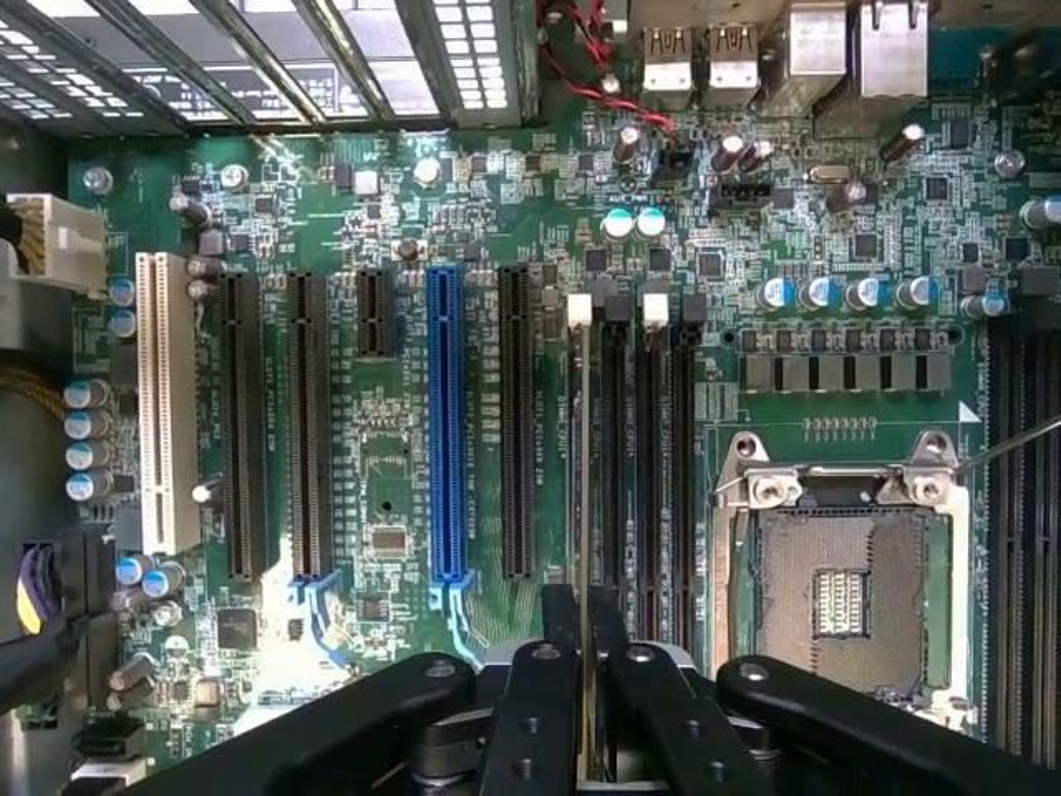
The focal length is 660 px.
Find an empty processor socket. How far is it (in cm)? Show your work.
Pixel: (849, 581)
Endpoints: (758, 599), (923, 601)
Span in the image = sqrt((923 - 758)**2 + (601 - 599)**2) = 165 px
True span ~ 4.9 cm
Depth = focal length * true span / span in the image = 660 * 4.9 / 165 = 19.6 cm
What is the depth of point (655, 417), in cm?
19.1
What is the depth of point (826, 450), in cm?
19.2
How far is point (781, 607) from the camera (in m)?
0.193
